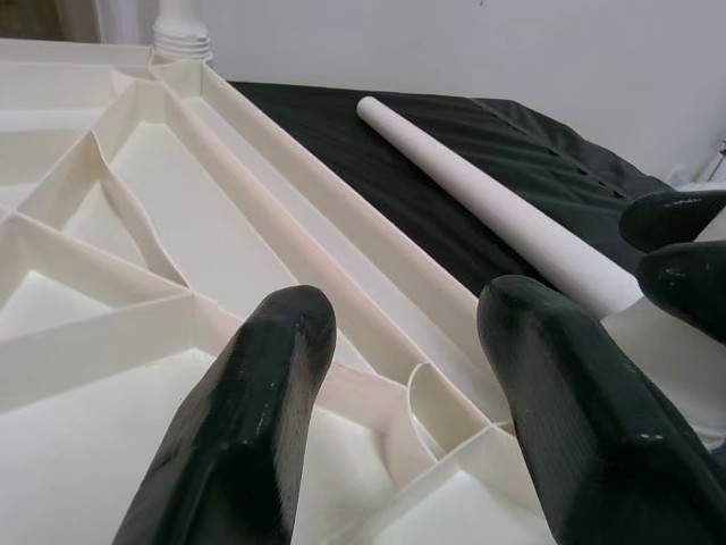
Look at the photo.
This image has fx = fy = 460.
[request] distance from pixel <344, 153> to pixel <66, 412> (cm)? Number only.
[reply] 30.8
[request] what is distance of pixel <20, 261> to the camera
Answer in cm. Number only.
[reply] 20.8
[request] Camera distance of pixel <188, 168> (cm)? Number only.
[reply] 31.4
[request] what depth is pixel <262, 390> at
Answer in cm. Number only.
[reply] 6.2
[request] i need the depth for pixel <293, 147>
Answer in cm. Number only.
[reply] 33.8
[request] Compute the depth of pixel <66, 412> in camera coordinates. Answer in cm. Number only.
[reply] 16.0
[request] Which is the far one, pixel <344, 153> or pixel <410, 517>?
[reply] pixel <344, 153>
